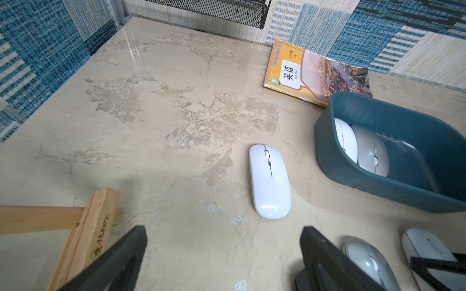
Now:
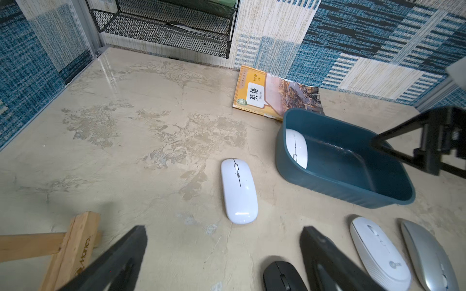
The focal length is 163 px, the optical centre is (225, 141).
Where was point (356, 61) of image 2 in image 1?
[422, 37]
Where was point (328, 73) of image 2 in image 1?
[380, 53]
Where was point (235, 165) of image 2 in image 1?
[266, 152]
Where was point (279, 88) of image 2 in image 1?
[318, 68]
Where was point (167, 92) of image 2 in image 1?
[192, 66]
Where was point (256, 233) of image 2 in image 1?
[287, 231]
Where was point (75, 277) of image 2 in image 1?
on the gripper
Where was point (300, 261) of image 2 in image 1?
hidden
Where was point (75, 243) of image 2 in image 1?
[92, 221]
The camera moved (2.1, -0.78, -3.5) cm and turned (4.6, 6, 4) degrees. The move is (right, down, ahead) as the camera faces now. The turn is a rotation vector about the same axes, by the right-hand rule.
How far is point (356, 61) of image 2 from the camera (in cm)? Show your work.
Match in image 1: (422, 37)
Lens distortion: small, but non-square pixels can throw off triangulation
Estimated depth ≈ 54.4 cm
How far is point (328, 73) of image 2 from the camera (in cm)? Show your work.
Match in image 1: (380, 53)
Lens distortion: small, but non-square pixels can throw off triangulation
Estimated depth ≈ 57.3 cm
